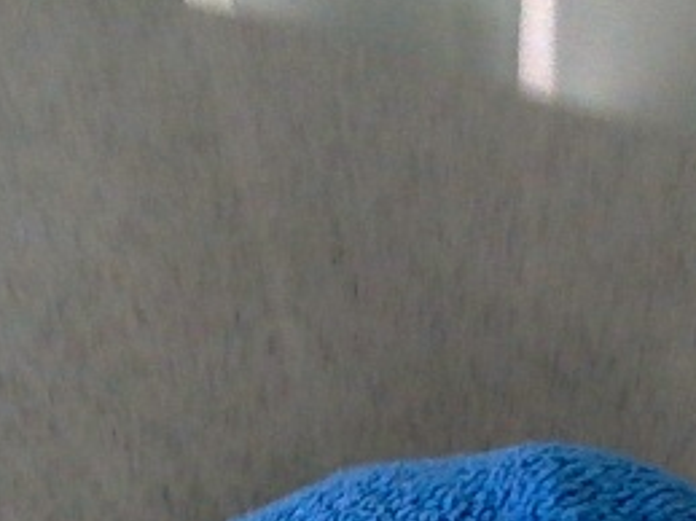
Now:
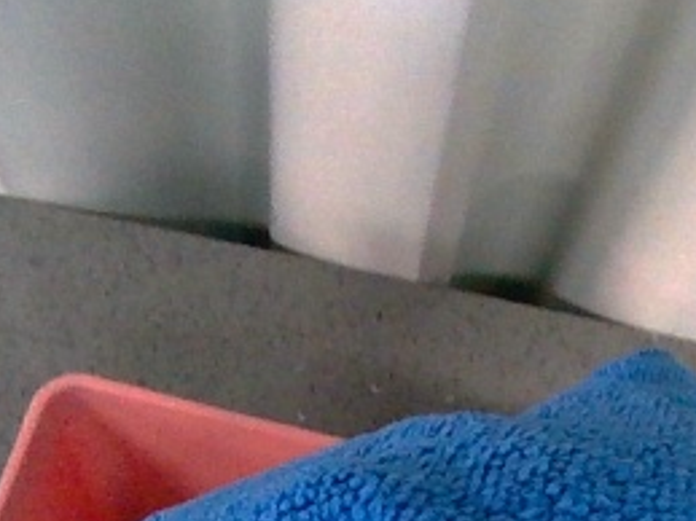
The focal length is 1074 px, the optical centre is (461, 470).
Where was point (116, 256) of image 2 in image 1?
out of view
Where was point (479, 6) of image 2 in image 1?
out of view
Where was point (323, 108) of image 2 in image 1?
out of view
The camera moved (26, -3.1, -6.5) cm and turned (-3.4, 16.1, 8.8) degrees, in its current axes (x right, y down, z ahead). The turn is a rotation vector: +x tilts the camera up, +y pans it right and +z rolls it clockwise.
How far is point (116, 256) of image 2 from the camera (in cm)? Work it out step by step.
In image 1: out of view, so can't triangulate
Depth by eye ≈ 49.3 cm
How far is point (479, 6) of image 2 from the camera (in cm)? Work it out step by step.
In image 1: out of view, so can't triangulate
Depth by eye ≈ 34.0 cm
